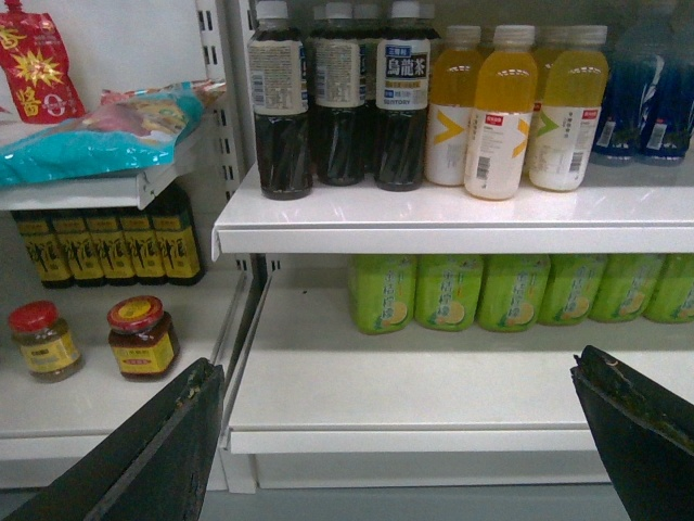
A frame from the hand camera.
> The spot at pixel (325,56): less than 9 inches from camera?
Nope.
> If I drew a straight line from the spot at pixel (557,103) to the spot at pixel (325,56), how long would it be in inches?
10.9 inches.
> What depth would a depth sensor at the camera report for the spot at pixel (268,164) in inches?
20.5 inches.
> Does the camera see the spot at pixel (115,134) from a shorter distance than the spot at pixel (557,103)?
Yep.
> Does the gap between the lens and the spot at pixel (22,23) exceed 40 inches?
Nope.
